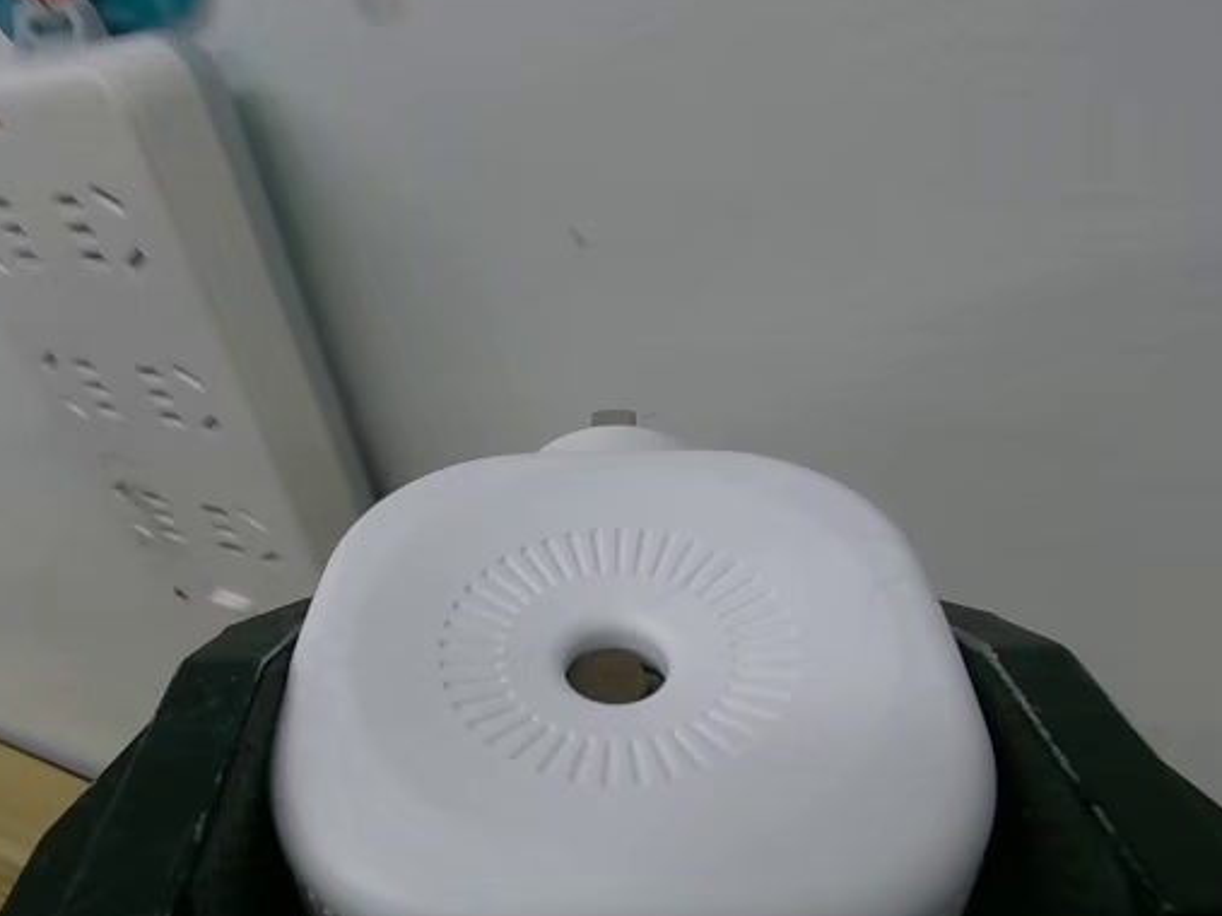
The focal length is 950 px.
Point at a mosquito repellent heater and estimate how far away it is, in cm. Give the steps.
Position in the image: (635, 758)
Opposite edges: (275, 766), (991, 766)
Span in the image = 991 - 275 = 716 px
Real span ~ 5.3 cm
Distance = focal length * real span / span in the image = 950 * 5.3 / 716 = 7.0 cm
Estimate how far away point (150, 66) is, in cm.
18.6
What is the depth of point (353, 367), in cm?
24.3
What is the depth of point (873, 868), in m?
0.062
